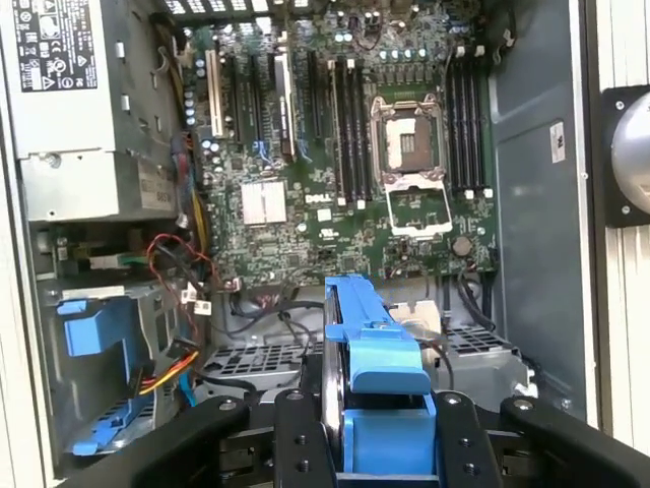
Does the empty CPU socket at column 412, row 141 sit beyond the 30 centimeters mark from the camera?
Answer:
yep
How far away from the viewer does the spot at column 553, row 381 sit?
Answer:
approx. 34.6 centimeters
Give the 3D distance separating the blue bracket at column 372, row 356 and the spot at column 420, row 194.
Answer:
approx. 35.7 centimeters
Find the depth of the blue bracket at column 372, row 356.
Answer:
approx. 9.3 centimeters
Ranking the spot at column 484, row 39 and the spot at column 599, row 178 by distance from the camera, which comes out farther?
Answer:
the spot at column 484, row 39
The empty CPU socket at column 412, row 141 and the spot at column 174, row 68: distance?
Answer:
approx. 25.4 centimeters
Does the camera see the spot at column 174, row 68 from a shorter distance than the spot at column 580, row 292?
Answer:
nope
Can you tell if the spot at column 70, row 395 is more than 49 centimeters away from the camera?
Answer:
nope
